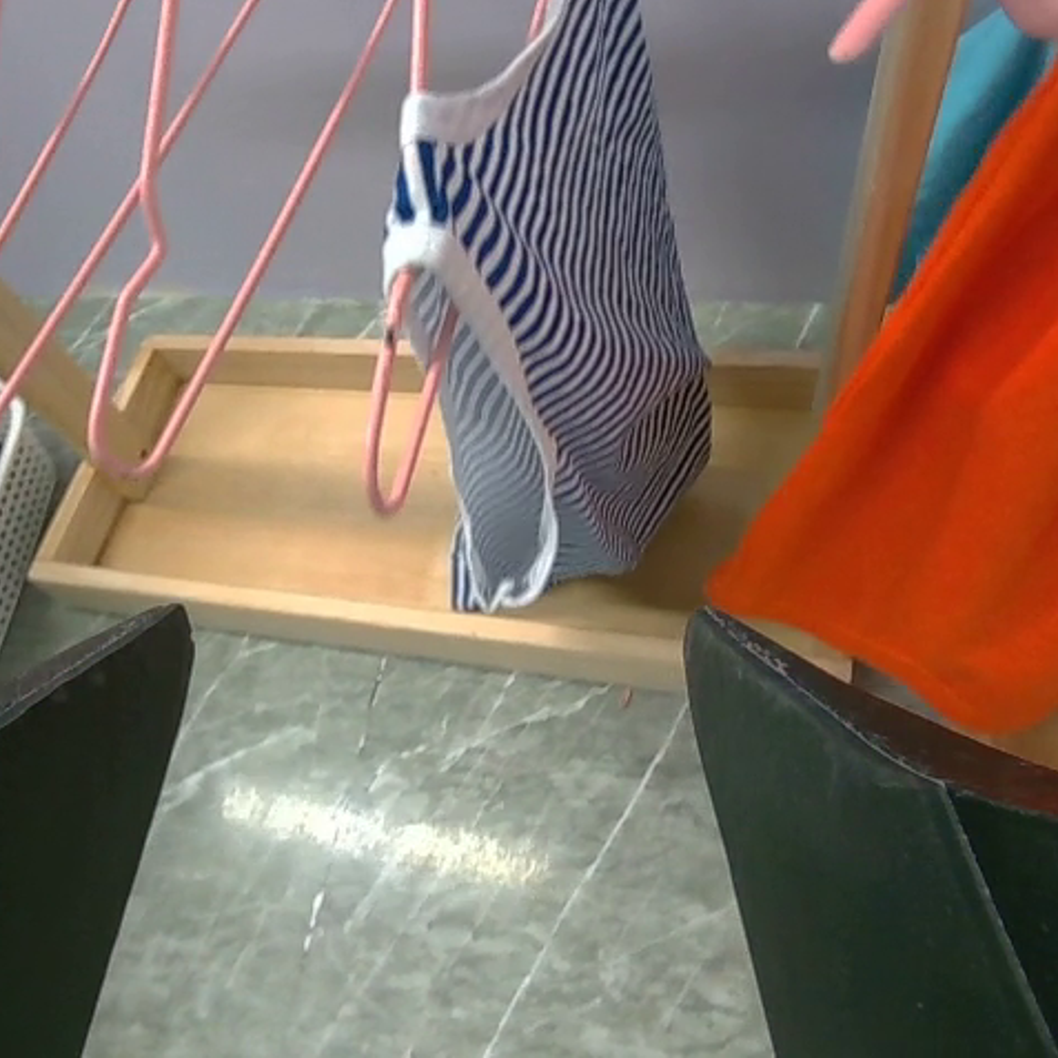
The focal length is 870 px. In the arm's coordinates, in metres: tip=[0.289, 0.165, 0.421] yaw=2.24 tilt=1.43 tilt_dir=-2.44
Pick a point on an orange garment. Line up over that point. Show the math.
Orange garment: at (961, 531)
Going straight down, the gripper lands at: (631, 924)
Offset right in the picture ≈ 0.145 m
Offset up in the picture ≈ 0.095 m
Picture right, in the arm's axes = (cos(yaw), sin(yaw)) = (cos(2.24), sin(2.24)) = (-0.620, 0.784)
Picture up, in the arm's axes = (-sin(yaw), cos(yaw)) = (-0.784, -0.620)
Move = offset right × picture right + offset up × picture up = 0.145 × (-0.620, 0.784) + 0.095 × (-0.784, -0.620) = (-0.164, 0.055) m
New position = tip + move = (0.289, 0.165) + (-0.164, 0.055) = (0.125, 0.220) m
Distance to move = √((-0.164)² + 0.055²) = 0.173 m
Lined up already (within 0.02 m)? 0.173 ≥ 0.02, so no
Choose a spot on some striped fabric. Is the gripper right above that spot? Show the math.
Striped fabric: at (526, 220)
Going straight down, the gripper lands at: (631, 924)
Offset right in the picture ≈ 0.011 m (as if seen from straight overhead; perspective puts the point's pixel left of the landing spot)
Offset up in the picture ≈ 0.172 m
Picture right, in the arm's axes = (cos(yaw), sin(yaw)) = (cos(2.24), sin(2.24)) = (-0.620, 0.784)
Picture up, in the arm's axes = (-sin(yaw), cos(yaw)) = (-0.784, -0.620)
Move = offset right × picture right + offset up × picture up = 0.011 × (-0.620, 0.784) + 0.172 × (-0.784, -0.620) = (-0.142, -0.098) m
New position = tip + move = (0.289, 0.165) + (-0.142, -0.098) = (0.147, 0.067) m
Distance to move = √((-0.142)² + (-0.098)²) = 0.173 m
Lined up (within 0.02 m)? 0.173 ≥ 0.02, so no
